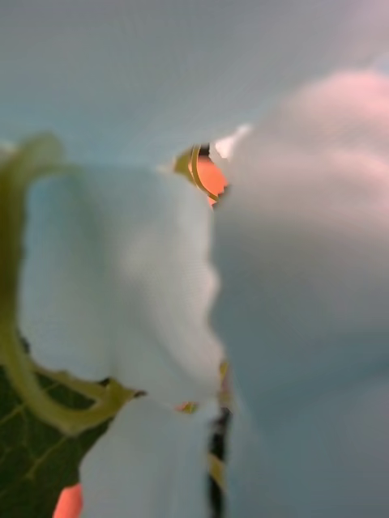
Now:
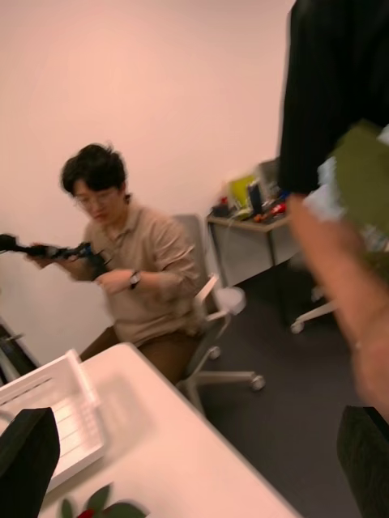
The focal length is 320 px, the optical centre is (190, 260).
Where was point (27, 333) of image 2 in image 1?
out of view
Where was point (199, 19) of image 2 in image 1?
out of view
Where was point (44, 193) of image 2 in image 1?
out of view
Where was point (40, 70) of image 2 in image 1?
out of view
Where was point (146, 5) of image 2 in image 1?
out of view
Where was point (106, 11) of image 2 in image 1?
out of view
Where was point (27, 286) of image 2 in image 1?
out of view
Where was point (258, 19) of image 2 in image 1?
out of view
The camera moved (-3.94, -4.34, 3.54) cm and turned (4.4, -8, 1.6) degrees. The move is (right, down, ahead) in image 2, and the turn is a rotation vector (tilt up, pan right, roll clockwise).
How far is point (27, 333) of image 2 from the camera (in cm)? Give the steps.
Same point in image 1: out of view, so can't triangulate
Estimated depth ≈ 193.7 cm
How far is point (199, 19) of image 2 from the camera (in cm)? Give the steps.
Same point in image 1: out of view, so can't triangulate
Estimated depth ≈ 196.2 cm
